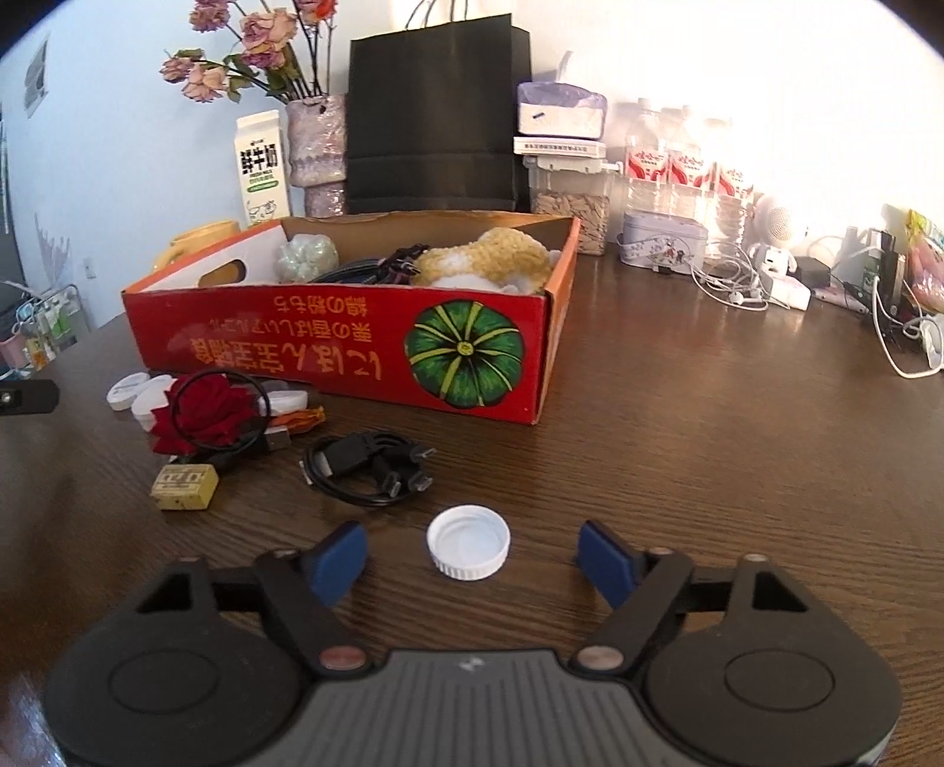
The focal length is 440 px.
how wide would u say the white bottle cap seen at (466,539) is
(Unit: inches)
1.2 inches.
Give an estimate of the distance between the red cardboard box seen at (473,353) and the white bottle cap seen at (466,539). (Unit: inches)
3.6 inches.
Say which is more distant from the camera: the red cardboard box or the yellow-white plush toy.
The yellow-white plush toy.
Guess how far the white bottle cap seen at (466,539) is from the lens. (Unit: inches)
6.3 inches.
